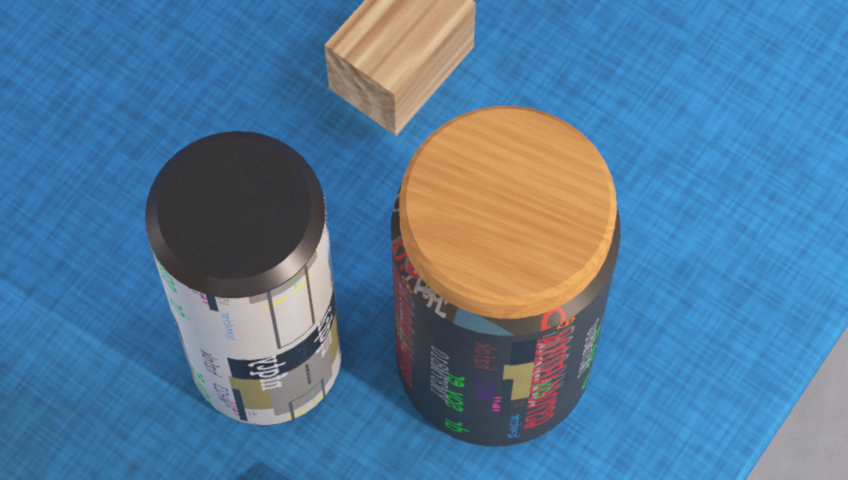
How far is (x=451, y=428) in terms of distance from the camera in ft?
2.318

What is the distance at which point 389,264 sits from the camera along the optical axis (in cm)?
74.6

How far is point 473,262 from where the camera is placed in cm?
59.6

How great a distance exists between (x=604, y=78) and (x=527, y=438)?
0.477 ft

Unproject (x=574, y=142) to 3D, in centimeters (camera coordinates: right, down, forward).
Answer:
(4.4, -2.9, 61.0)

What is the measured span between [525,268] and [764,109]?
0.206 m

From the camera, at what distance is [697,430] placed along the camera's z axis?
2.371ft

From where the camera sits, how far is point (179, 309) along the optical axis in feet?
2.084

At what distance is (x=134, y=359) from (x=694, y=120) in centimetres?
22.1

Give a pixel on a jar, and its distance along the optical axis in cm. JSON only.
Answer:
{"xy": [501, 273], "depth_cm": 59.5}

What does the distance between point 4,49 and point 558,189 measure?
0.878 ft

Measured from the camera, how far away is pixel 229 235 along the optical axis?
605mm

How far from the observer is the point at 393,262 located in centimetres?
63.2

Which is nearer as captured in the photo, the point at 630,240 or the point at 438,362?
the point at 438,362

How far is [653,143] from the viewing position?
76.4 cm

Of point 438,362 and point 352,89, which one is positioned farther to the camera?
point 352,89

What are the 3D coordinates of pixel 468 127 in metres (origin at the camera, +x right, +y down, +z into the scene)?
(0.013, -0.033, 0.612)

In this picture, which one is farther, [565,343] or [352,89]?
[352,89]
